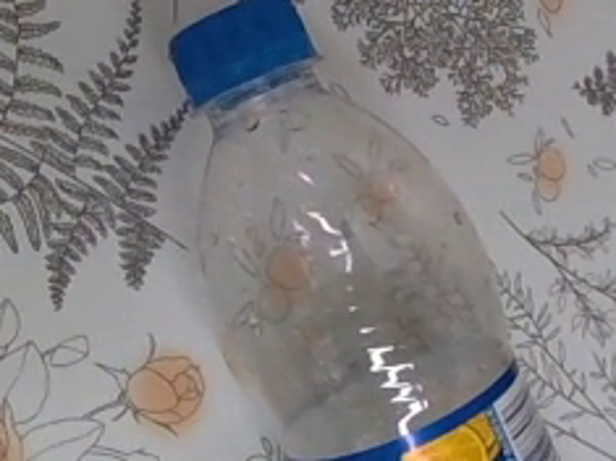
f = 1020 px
Along the image's vertical axis, the cap seen at (247, 40) is displaced from the small bottle seen at (352, 294) in this direction: up.
Horizontal move in the image needed to bring the small bottle seen at (352, 294) to the cap seen at (247, 40): left.
